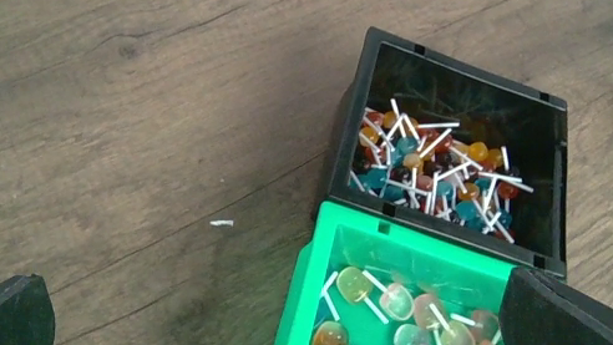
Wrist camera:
<question>Is moving up or moving down in the wrist cam view what aims the gripper at the green bin at (x=300, y=319)?
(1) down
(2) up</question>
<answer>1</answer>
<question>How far must the arm move sideways so the gripper is aligned with the green bin at (x=300, y=319)?</question>
<answer>0.5 inches right</answer>
<question>Checking alignment with the black bin at (x=548, y=115): does the arm go left or right?
(1) right
(2) left</question>
<answer>1</answer>
